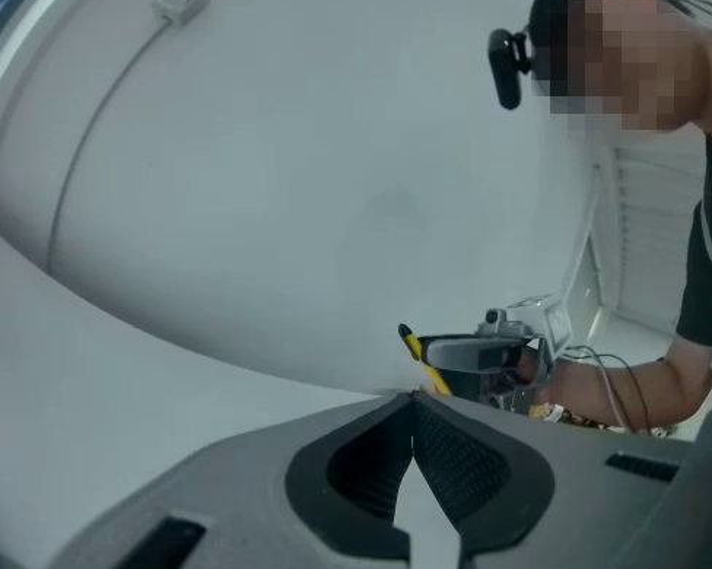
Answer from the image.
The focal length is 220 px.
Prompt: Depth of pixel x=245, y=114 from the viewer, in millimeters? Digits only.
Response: 339

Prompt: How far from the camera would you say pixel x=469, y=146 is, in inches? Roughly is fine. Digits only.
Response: 20

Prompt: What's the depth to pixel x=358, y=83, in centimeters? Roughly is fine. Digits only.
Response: 38

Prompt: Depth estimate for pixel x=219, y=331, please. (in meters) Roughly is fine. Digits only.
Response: 0.43

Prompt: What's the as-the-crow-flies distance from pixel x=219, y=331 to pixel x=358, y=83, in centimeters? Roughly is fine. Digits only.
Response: 59

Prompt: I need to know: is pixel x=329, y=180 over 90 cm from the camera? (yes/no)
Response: no

